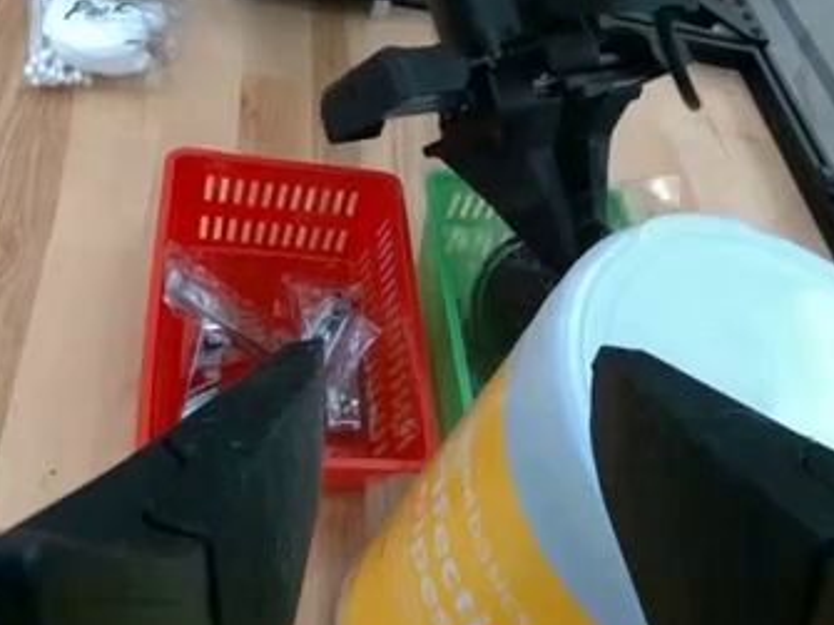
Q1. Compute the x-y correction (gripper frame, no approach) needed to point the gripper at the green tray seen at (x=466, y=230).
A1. The alignment correction needed for the green tray seen at (x=466, y=230) in the gripper's frame is 3.3 cm to the right and 9.3 cm down.

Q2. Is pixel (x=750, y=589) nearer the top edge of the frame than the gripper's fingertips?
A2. Nope.

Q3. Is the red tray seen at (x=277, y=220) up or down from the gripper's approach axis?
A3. In the gripper's frame, the vertical direction toward the red tray seen at (x=277, y=220) is down.

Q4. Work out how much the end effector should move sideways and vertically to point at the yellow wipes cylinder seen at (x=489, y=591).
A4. Go 1.4 cm to the right and 8.8 cm down.

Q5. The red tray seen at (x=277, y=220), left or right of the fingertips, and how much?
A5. Roughly 6.4 cm to the left for the red tray seen at (x=277, y=220).

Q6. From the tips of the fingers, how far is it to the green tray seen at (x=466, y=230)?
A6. I'd put it at 31.9 cm.

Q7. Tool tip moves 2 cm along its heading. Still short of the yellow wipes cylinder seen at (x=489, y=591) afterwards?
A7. yep

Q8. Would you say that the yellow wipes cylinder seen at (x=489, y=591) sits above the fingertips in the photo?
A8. Nope.

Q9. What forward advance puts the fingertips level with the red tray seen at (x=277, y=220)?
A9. 28.5 cm or so.

